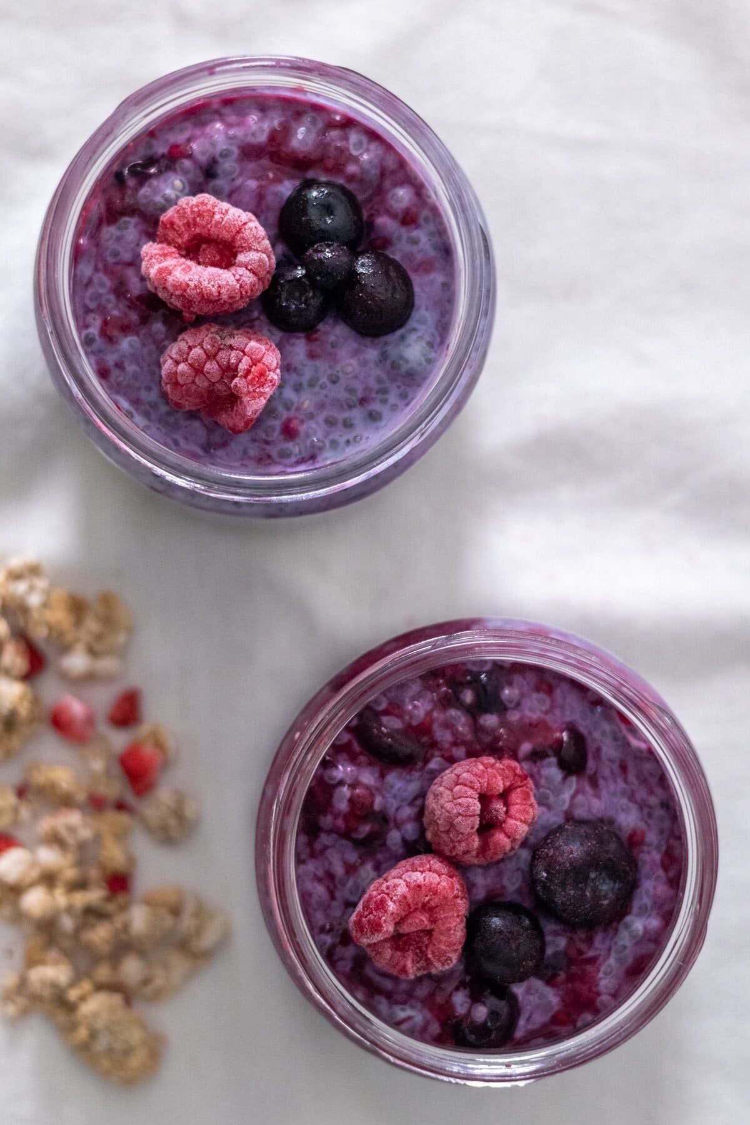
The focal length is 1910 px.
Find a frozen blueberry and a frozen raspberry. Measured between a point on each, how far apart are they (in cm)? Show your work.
Frozen blueberry: at (584, 873), depth ≈ 32.6 cm
Frozen raspberry: at (207, 258), depth ≈ 31.9 cm
Offset across the image ≈ 12.2 cm
Depth offset = 32.6 - 31.9 = 0.7 cm
Straight-line distance = √(offset across the image² + depth offset²) = √(12.2² + 0.7²) = 12.2 cm
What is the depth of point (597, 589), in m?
0.366
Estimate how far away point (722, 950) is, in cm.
36.4
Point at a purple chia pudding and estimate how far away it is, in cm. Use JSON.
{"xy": [565, 789], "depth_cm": 33.3}
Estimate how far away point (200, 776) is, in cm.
35.9
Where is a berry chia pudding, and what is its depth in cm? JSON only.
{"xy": [488, 849], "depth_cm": 32.2}
